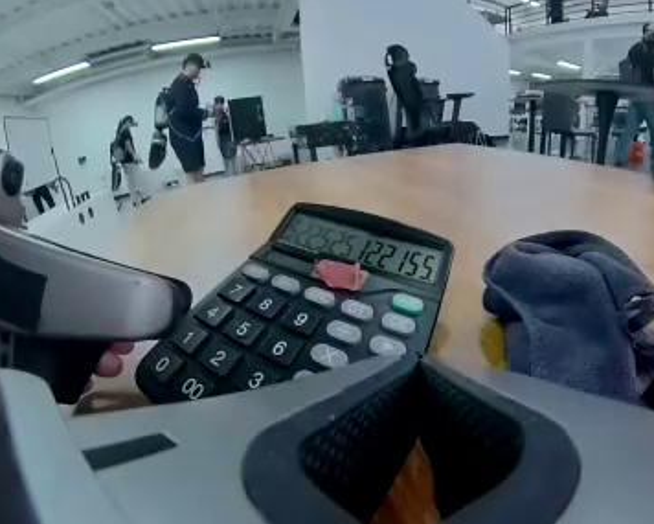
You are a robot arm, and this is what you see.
Input: How far from the point at (581, 30) is the point at (206, 203)? Measure in inches.
Output: The distance of the point at (206, 203) from the point at (581, 30) is about 262.1 inches.
Input: How far away does the point at (585, 195) sit from the point where this was shot? Measure in inches.
Output: The range from the camera to the point at (585, 195) is 11.4 inches.
Input: The point at (586, 219) and the point at (234, 206): distance? Measure in inches.
Output: Between the point at (586, 219) and the point at (234, 206), the distance is 20.8 inches.
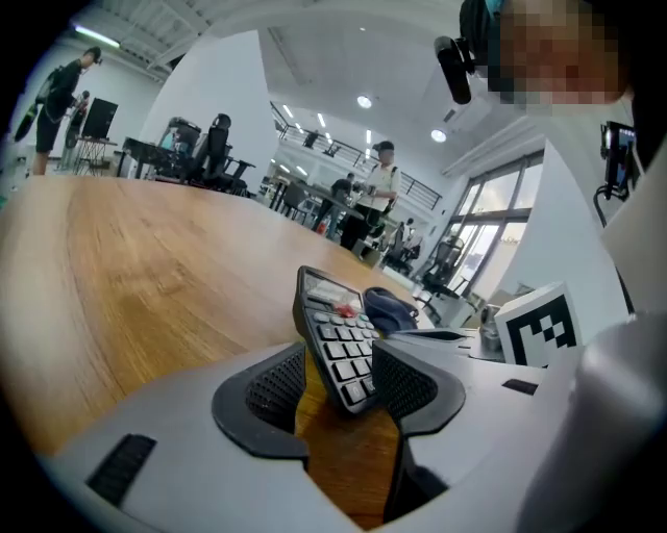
Input: How far from the point at (429, 219) is the cloth located at (388, 307)? Measure in inches.
Output: The distance of the cloth located at (388, 307) from the point at (429, 219) is about 252.0 inches.
Input: How far away does the cloth located at (388, 307) sit from the point where this was shot? Measure in inches.
Output: The range from the camera to the cloth located at (388, 307) is 9.7 inches.
Input: The point at (482, 302) and the point at (253, 274): distance? Measure in inches.
Output: Between the point at (482, 302) and the point at (253, 274), the distance is 148.5 inches.
